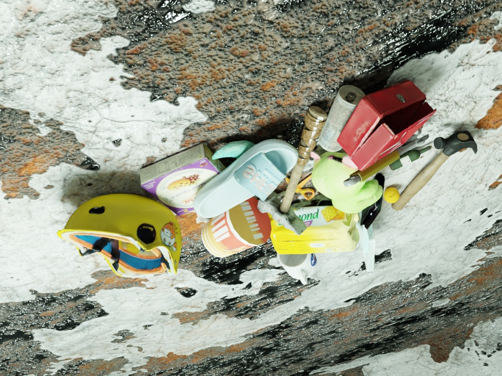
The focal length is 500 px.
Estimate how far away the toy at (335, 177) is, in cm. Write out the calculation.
Edges: (315, 159), (370, 206)
True span ~ 15.6 cm
Apparent span = sqrt((370 - 315)**2 + (206 - 159)**2) = 72 px
Depth = focal length * true span / apparent span = 500 * 15.6 / 72 = 108.3 cm
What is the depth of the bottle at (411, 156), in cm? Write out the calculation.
Edges: (389, 166), (430, 146)
True span ~ 10.7 cm
Apparent span = sqrt((430 - 389)**2 + (166 - 146)**2) = 46 px
Depth = focal length * true span / apparent span = 500 * 10.7 / 46 = 116.3 cm
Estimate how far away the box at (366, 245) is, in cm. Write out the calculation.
Edges: (359, 217), (370, 272)
True span ~ 14.5 cm
Apparent span = sqrt((370 - 359)**2 + (272 - 217)**2) = 56 px
Depth = focal length * true span / apparent span = 500 * 14.5 / 56 = 129.5 cm
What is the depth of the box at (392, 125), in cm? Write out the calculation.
Edges: (344, 151), (422, 91)
True span ~ 18.4 cm
Apparent span = sqrt((422 - 344)**2 + (151 - 91)**2) = 98 px
Depth = focal length * true span / apparent span = 500 * 18.4 / 98 = 93.9 cm
